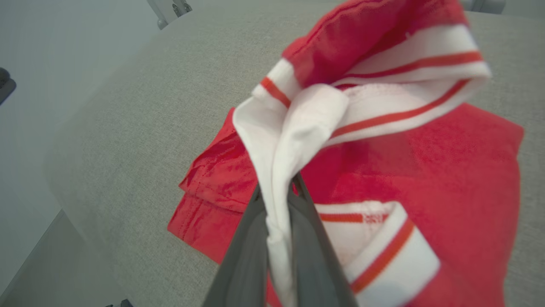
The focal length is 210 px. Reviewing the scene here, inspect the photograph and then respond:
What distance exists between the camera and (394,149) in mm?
182

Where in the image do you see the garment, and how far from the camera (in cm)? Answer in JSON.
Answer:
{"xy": [425, 162], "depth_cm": 17.3}

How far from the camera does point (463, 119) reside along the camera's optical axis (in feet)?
0.582

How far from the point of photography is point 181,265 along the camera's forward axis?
0.180m

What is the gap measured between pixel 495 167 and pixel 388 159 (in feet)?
0.254

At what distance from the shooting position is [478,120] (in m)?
0.173

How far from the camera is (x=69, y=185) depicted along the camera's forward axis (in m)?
0.277

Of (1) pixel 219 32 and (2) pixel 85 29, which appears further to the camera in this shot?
(2) pixel 85 29

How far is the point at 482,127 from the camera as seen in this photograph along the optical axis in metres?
0.170

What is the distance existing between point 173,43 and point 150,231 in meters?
0.363

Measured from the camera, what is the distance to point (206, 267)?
173 millimetres

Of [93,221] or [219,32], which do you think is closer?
[93,221]

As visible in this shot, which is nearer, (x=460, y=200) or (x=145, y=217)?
(x=460, y=200)

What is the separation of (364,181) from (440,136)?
0.079 meters

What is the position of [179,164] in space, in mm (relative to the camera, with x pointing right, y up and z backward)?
(-103, -12, -234)

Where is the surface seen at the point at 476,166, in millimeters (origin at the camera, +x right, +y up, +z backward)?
(162, -10, -160)

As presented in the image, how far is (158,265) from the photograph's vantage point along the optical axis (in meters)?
0.187

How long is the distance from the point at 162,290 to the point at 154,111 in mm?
230
